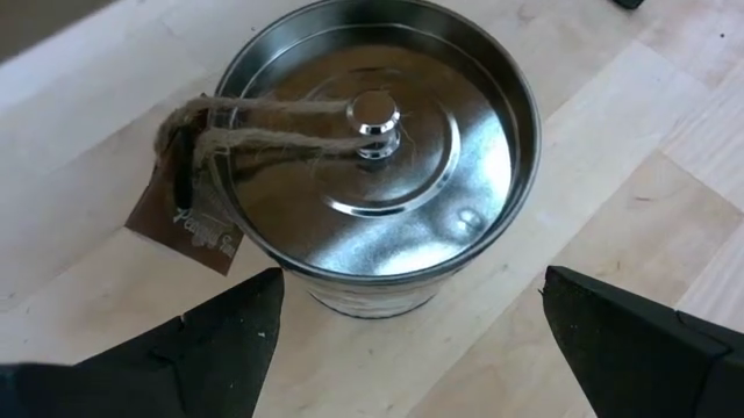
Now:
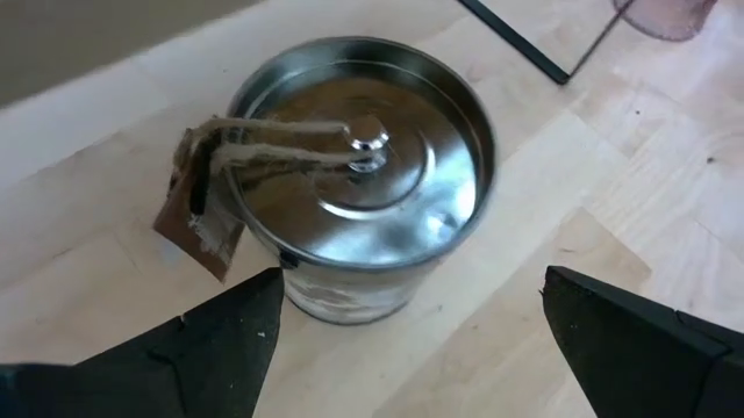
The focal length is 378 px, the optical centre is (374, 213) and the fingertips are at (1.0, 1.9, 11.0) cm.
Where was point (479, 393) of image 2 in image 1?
[552, 352]
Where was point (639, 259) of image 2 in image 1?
[729, 203]
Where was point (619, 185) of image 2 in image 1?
[701, 120]
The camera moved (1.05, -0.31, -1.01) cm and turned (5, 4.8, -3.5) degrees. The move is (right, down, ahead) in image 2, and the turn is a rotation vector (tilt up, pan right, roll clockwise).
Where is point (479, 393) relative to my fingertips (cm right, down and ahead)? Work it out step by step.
In image 1: (552, 352)
Lens distortion: small
Corrected for the turn = (552, 352) rotated by (-5, -4.8, 3.5) degrees = (511, 395)
Parallax in x = 511 - 479 = 32 px
Pixels from centre = 511 - 374 = 137 px
Depth = (focal length * move right - pixels from centre * move ahead) / parallax = (378 * 1.05 - 137 * (-1.01)) / 32 = (396.9 - (-138.37)) / 32 = 535.27 / 32 = 16.7 cm
Right of the camera = (x - centre x) * depth / focal length = (479 - 374) * 16.7 / 378 = 4.6 cm
Down from the camera = (y - centre y) * depth / focal length = (393 - 213) * 16.7 / 378 = 8.0 cm
Offset = (right, down, depth) - fingertips = (4.6, 8.0, 16.7) - (1.0, 1.9, 11.0) = (3.6, 6.1, 5.7) cm
Between the fingers? no
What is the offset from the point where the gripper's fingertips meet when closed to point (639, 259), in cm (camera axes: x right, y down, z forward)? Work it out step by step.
In image 1: (729, 203)
Lens distortion: small
Corrected for the turn = (729, 203) rotated by (-5, -4.8, 3.5) degrees = (674, 255)
Parallax in x = 674 - 639 = 35 px
Pixels from centre = 674 - 374 = 300 px
Depth = (focal length * move right - pixels from centre * move ahead) / parallax = (378 * 1.05 - 300 * (-1.01)) / 35 = (396.9 - (-303)) / 35 = 699.9 / 35 = 20.0 cm
Right of the camera: about 14.2 cm
Down from the camera: about 2.5 cm
Offset = (right, down, depth) - fingertips = (14.2, 2.5, 20.0) - (1.0, 1.9, 11.0) = (13.2, 0.6, 9.0) cm
Between the fingers? no
